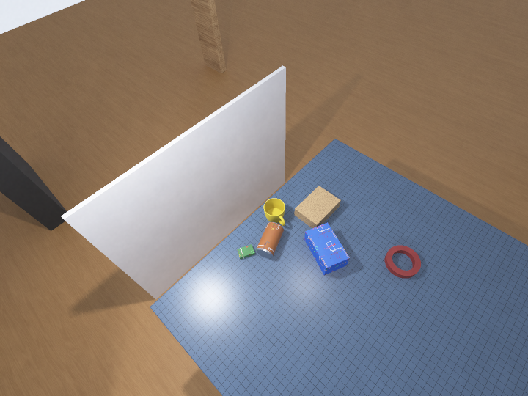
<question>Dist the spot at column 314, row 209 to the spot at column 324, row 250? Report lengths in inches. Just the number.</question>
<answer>7</answer>
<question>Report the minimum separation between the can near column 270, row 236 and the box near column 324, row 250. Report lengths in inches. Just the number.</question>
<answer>3</answer>
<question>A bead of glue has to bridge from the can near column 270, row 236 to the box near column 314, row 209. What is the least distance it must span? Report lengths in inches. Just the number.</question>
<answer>4</answer>
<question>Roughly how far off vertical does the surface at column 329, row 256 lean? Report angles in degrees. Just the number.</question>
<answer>90</answer>
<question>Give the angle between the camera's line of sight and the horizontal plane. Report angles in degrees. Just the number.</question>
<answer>55</answer>
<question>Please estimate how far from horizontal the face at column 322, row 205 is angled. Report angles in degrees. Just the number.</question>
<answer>0</answer>
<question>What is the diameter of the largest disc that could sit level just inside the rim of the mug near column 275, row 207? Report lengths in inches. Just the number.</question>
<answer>3</answer>
